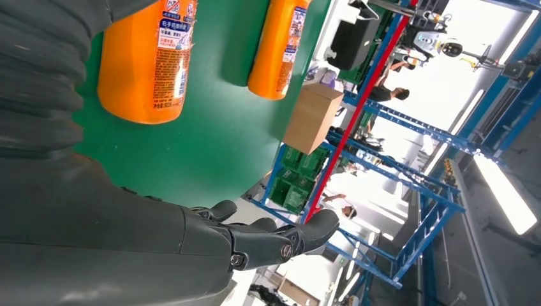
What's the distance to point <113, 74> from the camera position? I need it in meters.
The depth is 0.263 m.
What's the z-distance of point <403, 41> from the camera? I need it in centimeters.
385.5 cm from the camera.
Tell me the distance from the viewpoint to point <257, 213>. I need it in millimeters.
Point <257, 213> sits about 1859 mm away.
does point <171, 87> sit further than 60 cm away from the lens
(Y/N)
N.
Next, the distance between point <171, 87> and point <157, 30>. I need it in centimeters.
It's about 5.7 cm.
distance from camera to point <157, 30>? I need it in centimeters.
That's 24.8 cm.
